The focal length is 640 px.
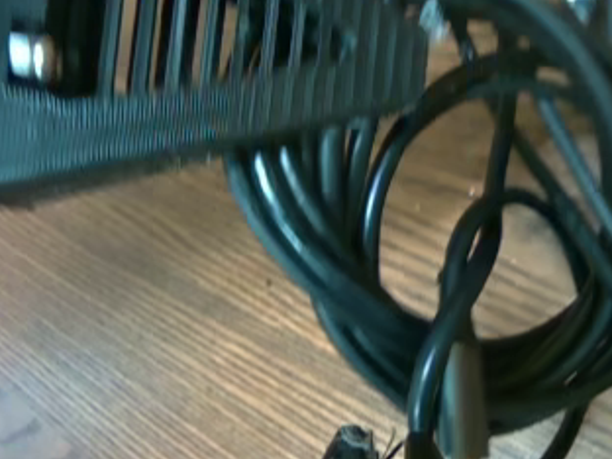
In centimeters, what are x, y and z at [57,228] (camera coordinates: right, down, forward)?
(-11.6, 0.0, 32.2)

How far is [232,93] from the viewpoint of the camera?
0.103 m

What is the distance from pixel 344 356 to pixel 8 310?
260 millimetres

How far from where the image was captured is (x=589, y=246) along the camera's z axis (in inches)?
5.39

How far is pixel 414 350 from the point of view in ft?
0.403

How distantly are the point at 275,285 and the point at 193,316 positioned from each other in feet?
0.141

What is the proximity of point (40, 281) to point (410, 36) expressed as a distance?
26.3 cm

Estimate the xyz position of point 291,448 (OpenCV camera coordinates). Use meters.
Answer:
(-0.004, 0.077, 0.226)

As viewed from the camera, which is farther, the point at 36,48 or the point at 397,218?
the point at 397,218

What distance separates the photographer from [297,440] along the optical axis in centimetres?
22.5

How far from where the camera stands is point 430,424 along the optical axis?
0.115 meters

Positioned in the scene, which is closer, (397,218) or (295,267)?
(295,267)

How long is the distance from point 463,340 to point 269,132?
2.12 inches

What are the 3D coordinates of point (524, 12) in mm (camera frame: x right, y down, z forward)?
(44, -44, 123)

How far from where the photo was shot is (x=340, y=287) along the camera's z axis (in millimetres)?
117

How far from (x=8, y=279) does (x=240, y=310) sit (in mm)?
154

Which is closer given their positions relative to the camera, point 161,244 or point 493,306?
point 493,306

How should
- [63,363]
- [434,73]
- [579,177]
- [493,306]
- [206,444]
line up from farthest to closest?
[63,363] > [206,444] > [434,73] > [493,306] > [579,177]

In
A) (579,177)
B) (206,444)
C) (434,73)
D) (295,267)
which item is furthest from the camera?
(206,444)

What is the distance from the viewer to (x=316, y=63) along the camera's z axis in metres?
0.108

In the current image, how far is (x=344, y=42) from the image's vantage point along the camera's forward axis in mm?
111

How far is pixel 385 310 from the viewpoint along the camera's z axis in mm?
121

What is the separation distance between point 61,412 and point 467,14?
259mm
